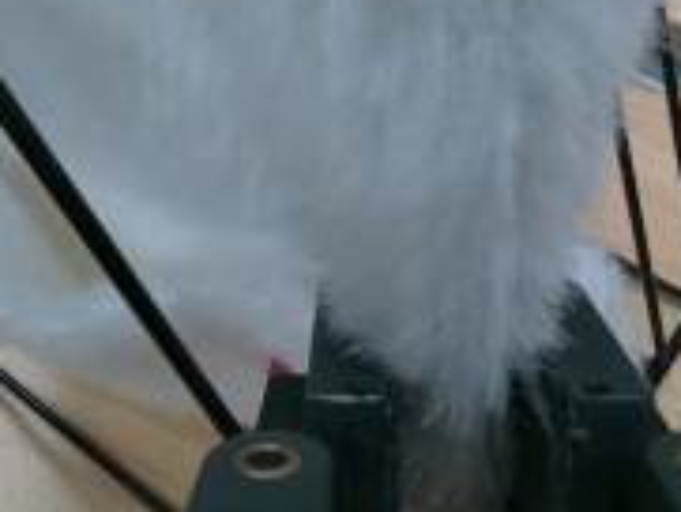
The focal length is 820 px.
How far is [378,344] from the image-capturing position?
87mm

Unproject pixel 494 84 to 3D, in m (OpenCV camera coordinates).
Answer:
(0.013, -0.015, 0.070)

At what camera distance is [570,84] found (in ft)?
0.23

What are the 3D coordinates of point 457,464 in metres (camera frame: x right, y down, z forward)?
(0.013, 0.023, 0.090)

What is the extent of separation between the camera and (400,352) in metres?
0.09

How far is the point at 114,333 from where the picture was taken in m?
0.15

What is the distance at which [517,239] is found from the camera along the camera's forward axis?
0.255ft

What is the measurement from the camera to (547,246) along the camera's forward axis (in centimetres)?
7.9

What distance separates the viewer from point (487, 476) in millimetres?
90

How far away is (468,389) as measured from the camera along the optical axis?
8.6 centimetres

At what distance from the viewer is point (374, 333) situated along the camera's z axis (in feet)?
0.28
